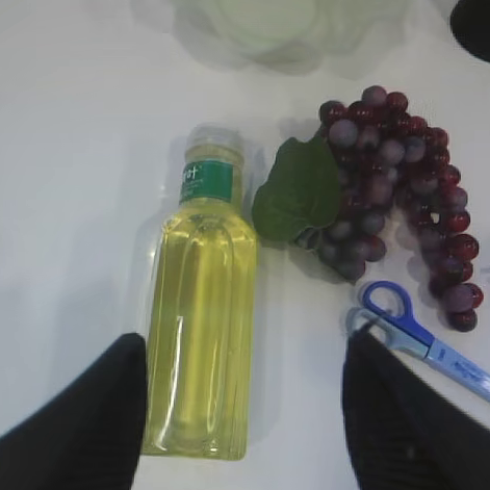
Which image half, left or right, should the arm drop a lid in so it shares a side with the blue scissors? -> Right
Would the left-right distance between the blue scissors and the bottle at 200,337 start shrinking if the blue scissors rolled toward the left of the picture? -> Yes
